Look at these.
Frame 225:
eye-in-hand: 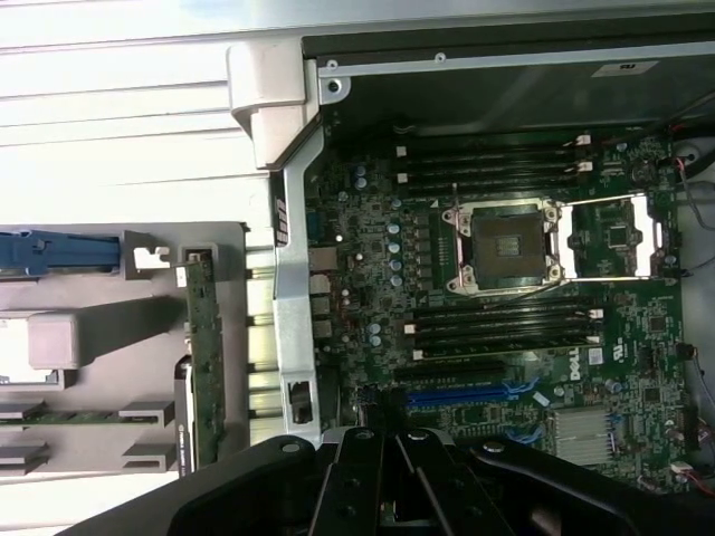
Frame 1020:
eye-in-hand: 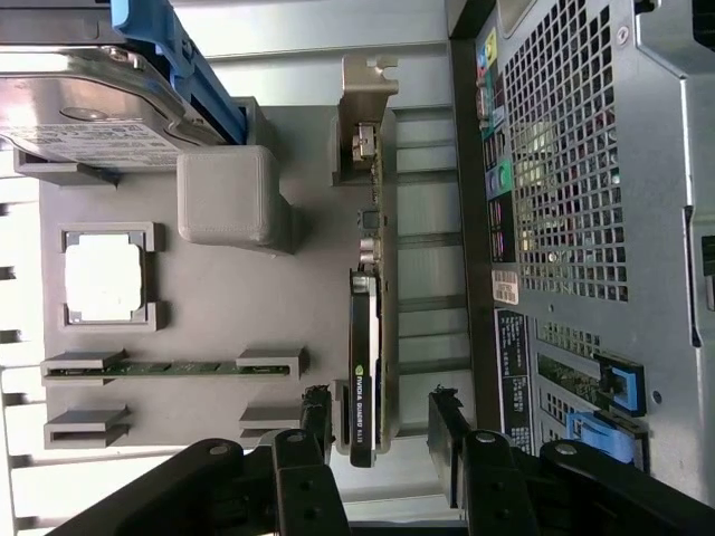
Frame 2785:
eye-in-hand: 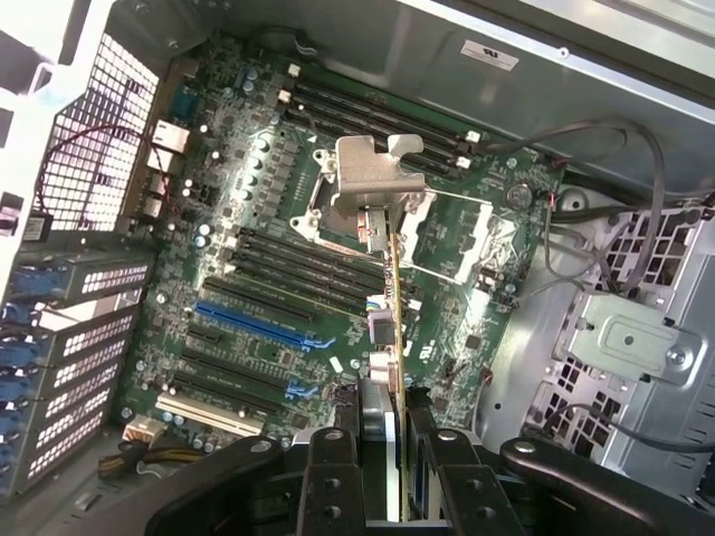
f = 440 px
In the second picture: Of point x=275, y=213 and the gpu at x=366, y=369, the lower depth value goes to point x=275, y=213.
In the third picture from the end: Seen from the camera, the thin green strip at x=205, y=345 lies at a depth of 30.7 centimetres.
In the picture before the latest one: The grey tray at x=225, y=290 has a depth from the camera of 26.9 centimetres.
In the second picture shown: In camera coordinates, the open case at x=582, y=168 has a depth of 15.5 centimetres.
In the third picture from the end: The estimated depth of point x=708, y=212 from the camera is 36.7 centimetres.
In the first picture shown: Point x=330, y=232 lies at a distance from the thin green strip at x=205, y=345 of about 12.6 centimetres.
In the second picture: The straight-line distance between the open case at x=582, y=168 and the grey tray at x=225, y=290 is 20.3 centimetres.
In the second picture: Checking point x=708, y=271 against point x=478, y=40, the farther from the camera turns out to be point x=478, y=40.
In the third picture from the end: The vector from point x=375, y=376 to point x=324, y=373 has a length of 4.7 centimetres.
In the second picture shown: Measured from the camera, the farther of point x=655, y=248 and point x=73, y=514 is point x=73, y=514.
